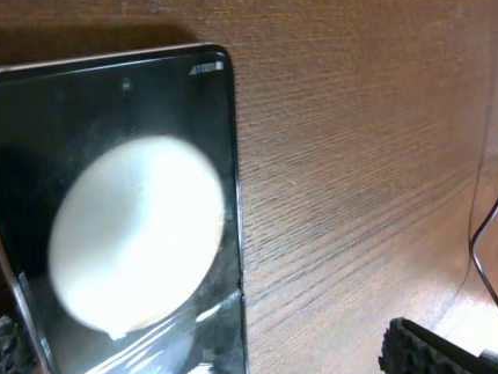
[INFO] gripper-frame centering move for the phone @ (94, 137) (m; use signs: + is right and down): (-0.027, -0.048)
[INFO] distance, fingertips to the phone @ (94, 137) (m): 0.056
